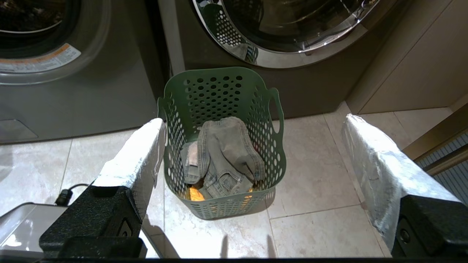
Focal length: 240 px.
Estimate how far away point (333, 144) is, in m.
0.972
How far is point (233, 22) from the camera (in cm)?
59.3
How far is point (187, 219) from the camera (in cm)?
76.3
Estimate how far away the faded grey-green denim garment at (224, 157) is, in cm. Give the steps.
Real size: about 18.1 cm
Edge pixels: (198, 162), (256, 151)
Size in the image = sqrt((256 - 198)^2 + (162 - 151)^2) = 59 px
Depth = focal length * real size / size in the image = 240 * 18.1 / 59 = 73.6 cm
